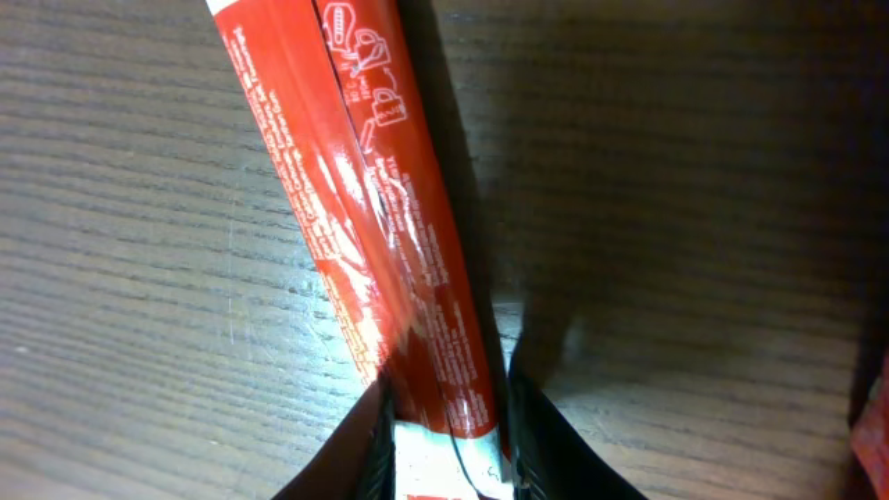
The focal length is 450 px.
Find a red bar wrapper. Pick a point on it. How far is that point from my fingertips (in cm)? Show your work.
Where the fingertips would meet: pixel (439, 413), depth ≈ 9.5 cm
Red bar wrapper: pixel (316, 50), depth ≈ 7.0 cm
Ahead = object depth − fingertip depth = 7.0 − 9.5 = -2.5 cm
Right of the fingertips ≈ -1.9 cm
Down from the fingertips ≈ -6.6 cm
Straight-line distance = √(ahead² + right² + down²) = √((-2.5)² + (-1.9)² + (-6.6)²) = 7.3 cm
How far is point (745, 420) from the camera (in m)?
0.088
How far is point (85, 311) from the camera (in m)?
0.114
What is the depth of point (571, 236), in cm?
8.2
